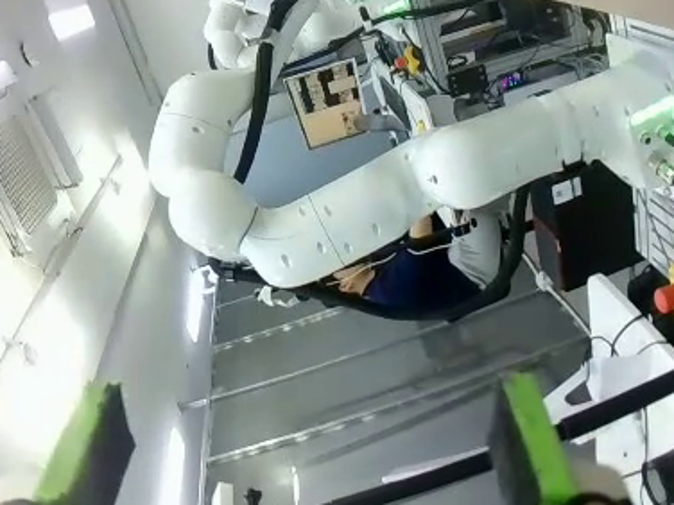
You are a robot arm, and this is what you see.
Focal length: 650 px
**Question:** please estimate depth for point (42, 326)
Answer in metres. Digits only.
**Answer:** 2.91

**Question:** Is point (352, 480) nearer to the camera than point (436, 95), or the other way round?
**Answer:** point (436, 95)

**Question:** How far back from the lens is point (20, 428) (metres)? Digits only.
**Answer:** 2.44

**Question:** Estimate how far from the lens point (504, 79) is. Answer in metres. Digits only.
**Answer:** 2.68

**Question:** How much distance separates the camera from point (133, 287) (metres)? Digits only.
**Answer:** 4.15

